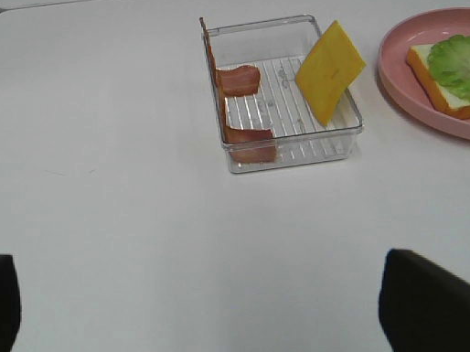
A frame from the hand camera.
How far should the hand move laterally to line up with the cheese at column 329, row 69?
Right by 141 millimetres
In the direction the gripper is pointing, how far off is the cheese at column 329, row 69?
About 373 millimetres
